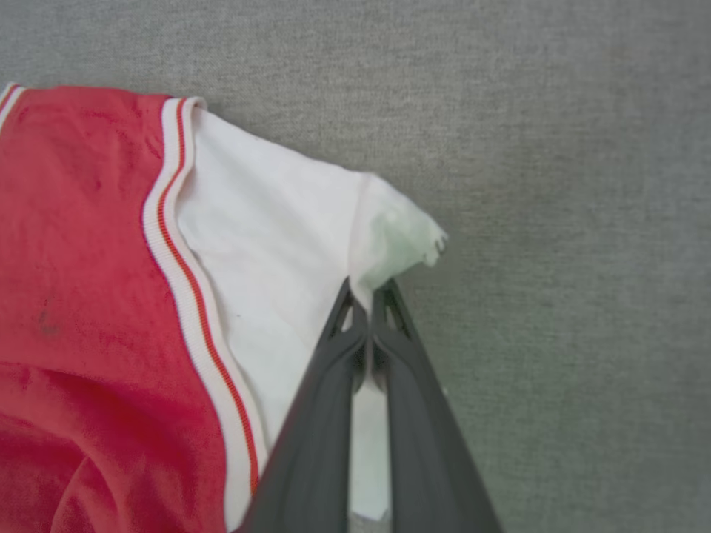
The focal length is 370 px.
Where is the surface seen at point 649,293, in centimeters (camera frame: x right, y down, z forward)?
(9.6, 0.9, 11.3)

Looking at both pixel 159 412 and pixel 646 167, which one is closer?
pixel 646 167

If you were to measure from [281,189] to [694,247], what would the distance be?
0.140 meters

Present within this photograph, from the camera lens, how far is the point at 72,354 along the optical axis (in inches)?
5.90

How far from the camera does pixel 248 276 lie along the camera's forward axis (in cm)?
13.9

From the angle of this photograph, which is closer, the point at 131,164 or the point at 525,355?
the point at 525,355

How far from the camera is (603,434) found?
0.117 m

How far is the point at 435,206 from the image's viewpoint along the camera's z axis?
12.6cm

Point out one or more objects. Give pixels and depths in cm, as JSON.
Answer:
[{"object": "garment", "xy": [40, 260], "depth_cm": 15.6}]

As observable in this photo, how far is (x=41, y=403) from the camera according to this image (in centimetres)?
15.1

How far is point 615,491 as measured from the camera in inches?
4.57

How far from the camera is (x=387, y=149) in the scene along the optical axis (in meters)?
0.129

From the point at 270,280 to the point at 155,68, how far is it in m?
0.104

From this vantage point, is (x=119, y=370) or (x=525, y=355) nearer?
(x=525, y=355)

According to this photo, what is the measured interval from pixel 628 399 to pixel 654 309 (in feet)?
0.101

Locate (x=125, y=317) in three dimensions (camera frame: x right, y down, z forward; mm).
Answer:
(-93, 21, 147)

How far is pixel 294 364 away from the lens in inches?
5.29

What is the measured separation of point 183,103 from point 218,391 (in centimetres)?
11.2
